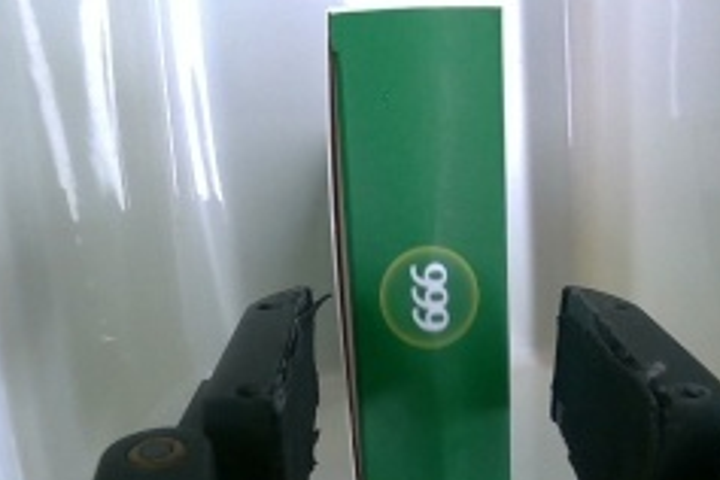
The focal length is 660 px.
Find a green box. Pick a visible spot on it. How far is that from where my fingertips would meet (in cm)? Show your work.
Where the fingertips would meet: pixel (436, 344), depth ~ 11.2 cm
Green box: pixel (420, 147), depth ~ 10.8 cm
Ahead = object depth - fingertip depth = 10.8 - 11.2 = -0.4 cm
Right of the fingertips ~ -0.3 cm
Down from the fingertips ~ -3.2 cm
Total distance = sqrt(ahead**2 + right**2 + down**2) = sqrt((-0.4)**2 + (-0.3)**2 + (-3.2)**2) = 3.2 cm
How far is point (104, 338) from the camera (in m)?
0.25
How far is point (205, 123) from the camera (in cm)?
23.6
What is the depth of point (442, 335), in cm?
11.1
